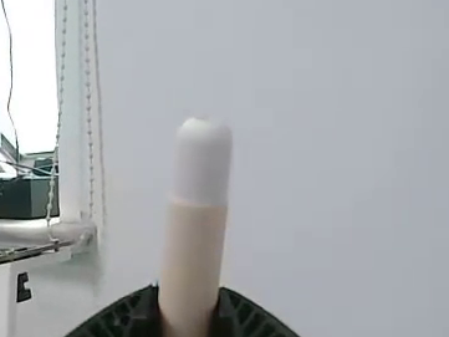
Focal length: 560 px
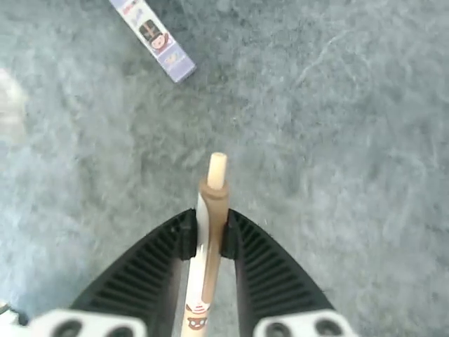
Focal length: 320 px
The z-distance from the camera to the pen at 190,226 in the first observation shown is 11.9 cm.
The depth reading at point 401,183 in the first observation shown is 41.9 cm.
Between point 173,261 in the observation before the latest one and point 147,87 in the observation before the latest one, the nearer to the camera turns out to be point 173,261 in the observation before the latest one.
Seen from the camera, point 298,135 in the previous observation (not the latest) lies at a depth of 47.0 cm.
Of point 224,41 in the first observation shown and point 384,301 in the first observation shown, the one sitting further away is point 224,41 in the first observation shown.
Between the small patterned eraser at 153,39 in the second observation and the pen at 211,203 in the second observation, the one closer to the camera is the pen.
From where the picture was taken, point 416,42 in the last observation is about 20.2 cm away.
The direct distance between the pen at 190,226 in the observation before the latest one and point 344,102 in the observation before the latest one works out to 34.9 cm.
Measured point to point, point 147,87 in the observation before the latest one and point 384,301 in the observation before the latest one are 30.8 cm apart.
